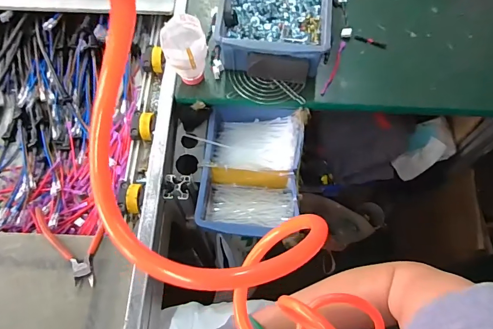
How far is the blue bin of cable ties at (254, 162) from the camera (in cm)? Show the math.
Edges: (251, 105), (251, 237)
Physical span ~ 23.5 cm
Apparent span = 237 - 105 = 132 px
Focal length ~ 370 px
Distance from the camera = focal length * physical span / apparent span = 370 * 23.5 / 132 = 65.9 cm
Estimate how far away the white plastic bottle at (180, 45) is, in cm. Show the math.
Edges: (173, 15), (198, 84)
Physical span ~ 11.8 cm
Apparent span = sqrt((198 - 173)**2 + (84 - 15)**2) = 73 px
Distance from the camera = focal length * physical span / apparent span = 370 * 11.8 / 73 = 59.8 cm
